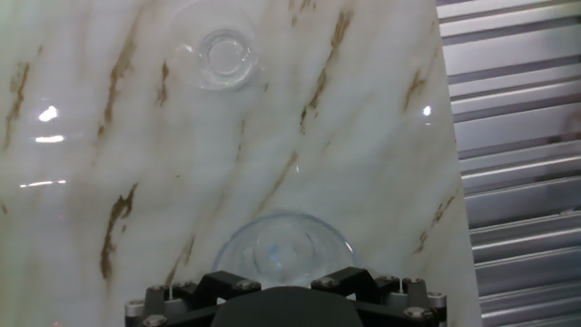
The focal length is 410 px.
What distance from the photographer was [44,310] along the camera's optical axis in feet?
1.42

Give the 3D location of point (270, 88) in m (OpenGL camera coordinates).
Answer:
(-0.022, 0.072, -0.416)

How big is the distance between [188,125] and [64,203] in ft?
0.49

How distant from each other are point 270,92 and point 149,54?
4.89 inches

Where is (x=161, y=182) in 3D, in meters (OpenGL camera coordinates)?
(-0.135, -0.023, -0.422)

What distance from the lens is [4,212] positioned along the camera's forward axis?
1.370ft

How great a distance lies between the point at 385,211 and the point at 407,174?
1.76 inches

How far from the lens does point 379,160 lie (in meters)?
0.43

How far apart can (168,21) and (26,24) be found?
0.446ft

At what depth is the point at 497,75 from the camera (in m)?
0.43

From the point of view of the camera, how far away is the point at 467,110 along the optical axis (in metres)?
0.43

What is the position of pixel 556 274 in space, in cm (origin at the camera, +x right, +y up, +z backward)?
(29.3, -12.7, -45.6)

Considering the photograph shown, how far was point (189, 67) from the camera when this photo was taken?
0.41 m

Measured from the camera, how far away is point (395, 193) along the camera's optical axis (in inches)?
17.08

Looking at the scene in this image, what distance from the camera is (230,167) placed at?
423mm

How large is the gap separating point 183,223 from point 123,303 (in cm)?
10.9

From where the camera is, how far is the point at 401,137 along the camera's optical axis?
42.7 cm

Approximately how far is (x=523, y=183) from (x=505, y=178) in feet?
0.07
